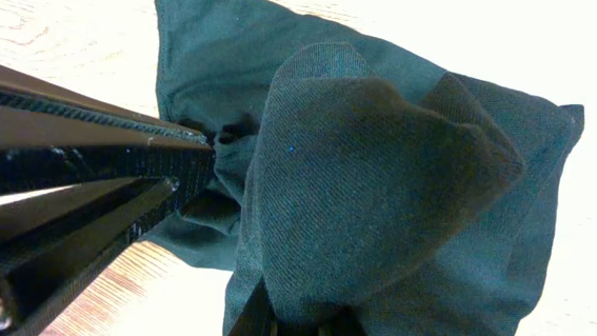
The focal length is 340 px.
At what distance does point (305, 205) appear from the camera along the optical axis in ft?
0.255

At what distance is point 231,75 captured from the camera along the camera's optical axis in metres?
0.234

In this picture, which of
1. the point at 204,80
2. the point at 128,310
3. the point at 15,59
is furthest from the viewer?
the point at 15,59

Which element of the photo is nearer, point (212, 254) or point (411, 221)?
point (411, 221)

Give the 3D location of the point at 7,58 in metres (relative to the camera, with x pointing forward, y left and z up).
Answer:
(0.339, 0.293, 0.111)

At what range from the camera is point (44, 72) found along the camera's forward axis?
0.324 metres

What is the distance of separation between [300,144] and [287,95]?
1.4cm

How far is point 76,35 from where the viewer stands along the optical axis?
1.016 ft

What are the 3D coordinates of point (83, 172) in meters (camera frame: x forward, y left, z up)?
(0.070, 0.044, -0.001)

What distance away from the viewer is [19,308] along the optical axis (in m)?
0.074

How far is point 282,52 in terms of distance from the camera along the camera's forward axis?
0.226 meters

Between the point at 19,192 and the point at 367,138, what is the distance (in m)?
0.069

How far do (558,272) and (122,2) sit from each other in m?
0.379

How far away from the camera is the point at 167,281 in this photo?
11.39 inches

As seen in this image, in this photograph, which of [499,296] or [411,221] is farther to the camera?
[499,296]

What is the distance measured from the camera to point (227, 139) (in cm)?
22.9

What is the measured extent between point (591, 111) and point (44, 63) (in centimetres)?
43.6

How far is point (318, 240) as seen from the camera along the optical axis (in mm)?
76

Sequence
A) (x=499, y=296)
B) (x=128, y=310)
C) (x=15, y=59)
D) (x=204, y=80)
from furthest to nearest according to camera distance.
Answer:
(x=15, y=59) > (x=128, y=310) > (x=204, y=80) > (x=499, y=296)

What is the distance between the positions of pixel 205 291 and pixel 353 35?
0.224 metres

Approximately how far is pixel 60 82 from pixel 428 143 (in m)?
0.356

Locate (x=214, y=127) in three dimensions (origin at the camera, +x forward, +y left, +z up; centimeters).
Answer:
(24.2, 6.0, 2.9)

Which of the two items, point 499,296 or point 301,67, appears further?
point 499,296
